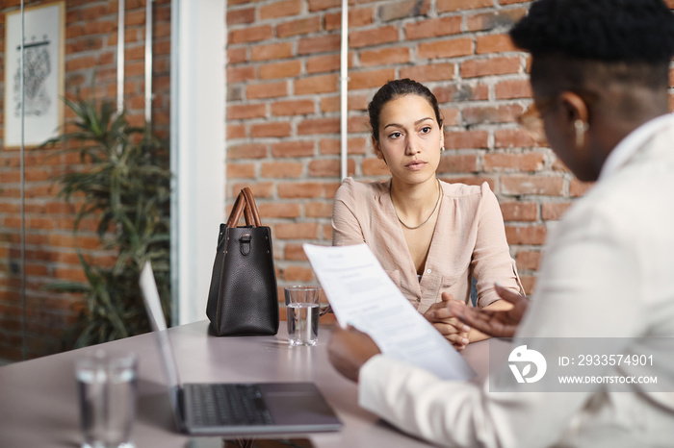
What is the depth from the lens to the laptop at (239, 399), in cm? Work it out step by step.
Edge pixels: (139, 276), (341, 426)
Actual span parallel to the image plane ≈ 35.1 cm
Apparent span = √((341 − 139)² + (426 − 276)²) = 252 px
Focal length ≈ 580 px
Depth = focal length × actual span ÷ apparent span = 580 × 35.1 ÷ 252 = 80.8 cm
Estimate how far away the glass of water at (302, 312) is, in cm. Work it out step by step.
Edge pixels: (300, 285), (303, 345)
Actual span parallel to the image plane ≈ 13.0 cm
Apparent span = √((303 − 300)² + (345 − 285)²) = 60 px
Depth = focal length × actual span ÷ apparent span = 580 × 13.0 ÷ 60 = 125.7 cm
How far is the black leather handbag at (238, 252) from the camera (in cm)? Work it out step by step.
Edge pixels: (241, 189), (245, 335)
Actual span parallel to the image plane ≈ 34.0 cm
Apparent span = √((245 − 241)² + (335 − 189)²) = 146 px
Depth = focal length × actual span ÷ apparent span = 580 × 34.0 ÷ 146 = 135.1 cm
